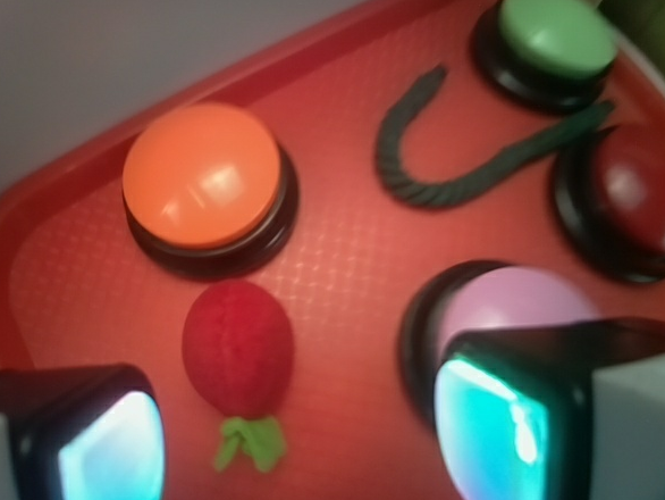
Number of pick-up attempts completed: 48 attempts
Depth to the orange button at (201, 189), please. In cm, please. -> 15.3
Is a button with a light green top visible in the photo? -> Yes, it is.
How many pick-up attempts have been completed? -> A total of 48 attempts have been completed.
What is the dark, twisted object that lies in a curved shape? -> It is a short piece of rope.
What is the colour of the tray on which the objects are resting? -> Red
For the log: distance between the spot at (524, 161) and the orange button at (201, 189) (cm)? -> 16.9
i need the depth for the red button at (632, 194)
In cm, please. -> 17.6
